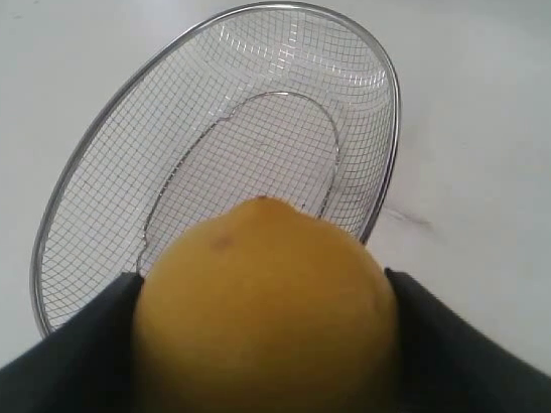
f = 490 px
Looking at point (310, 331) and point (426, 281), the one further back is point (426, 281).
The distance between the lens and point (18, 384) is 0.072 metres.
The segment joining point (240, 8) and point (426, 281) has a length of 0.255 metres.
